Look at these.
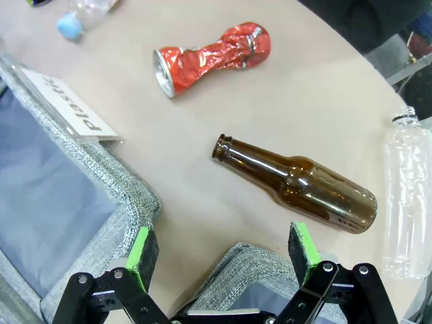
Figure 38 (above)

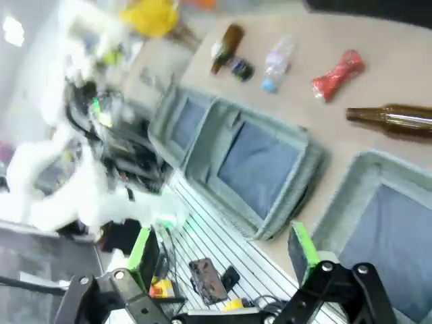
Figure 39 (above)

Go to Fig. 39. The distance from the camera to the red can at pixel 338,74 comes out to 16.6 in.
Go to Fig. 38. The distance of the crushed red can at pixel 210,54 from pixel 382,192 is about 11.6 in.
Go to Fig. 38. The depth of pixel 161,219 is 9.6 in.
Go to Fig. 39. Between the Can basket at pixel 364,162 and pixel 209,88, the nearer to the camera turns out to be the Can basket at pixel 364,162.
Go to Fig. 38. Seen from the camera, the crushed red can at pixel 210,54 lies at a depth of 9.1 in.
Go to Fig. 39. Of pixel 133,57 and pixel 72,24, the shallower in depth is pixel 133,57.
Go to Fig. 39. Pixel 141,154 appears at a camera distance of 87.7 in.
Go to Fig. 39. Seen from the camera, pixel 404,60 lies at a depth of 13.8 in.
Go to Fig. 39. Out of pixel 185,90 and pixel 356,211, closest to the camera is pixel 356,211.
